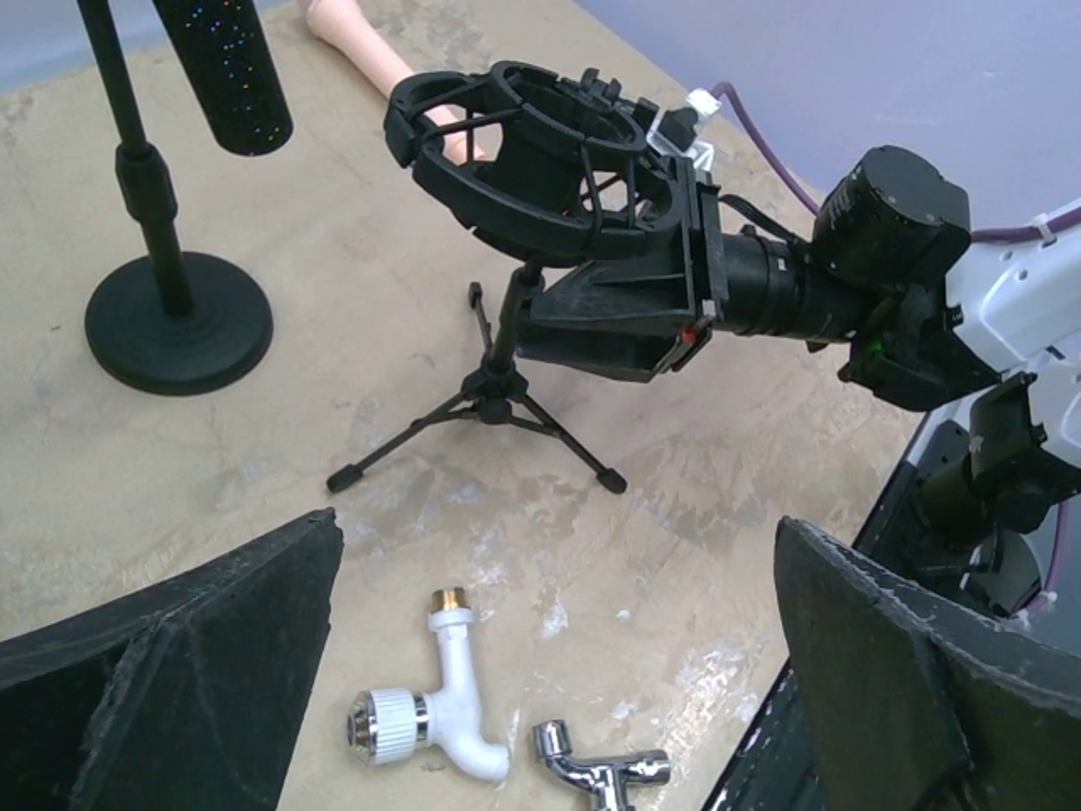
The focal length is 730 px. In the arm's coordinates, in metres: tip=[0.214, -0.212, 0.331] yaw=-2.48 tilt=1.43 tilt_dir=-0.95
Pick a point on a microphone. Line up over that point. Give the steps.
Microphone: pixel (230, 97)
Where the gripper would land: (425, 750)
Error right in the picture ≈ -0.137 m
Error up in the picture ≈ 0.244 m
Picture right, in the arm's axes = (cos(yaw), sin(yaw)) = (cos(-2.48), sin(-2.48)) = (-0.789, -0.614)
Picture up, in the arm's axes = (-sin(yaw), cos(yaw)) = (0.614, -0.789)
Move = error right × picture right + error up × picture up = -0.137 × (-0.789, -0.614) + 0.244 × (0.614, -0.789) = (0.258, -0.108) m
Target = tip + move = (0.214, -0.212) + (0.258, -0.108) = (0.472, -0.320) m
Distance to move = √(0.258² + (-0.108)²) = 0.280 m
Lined up to begin with (within 0.02 m)? 0.280 ≥ 0.02, so no
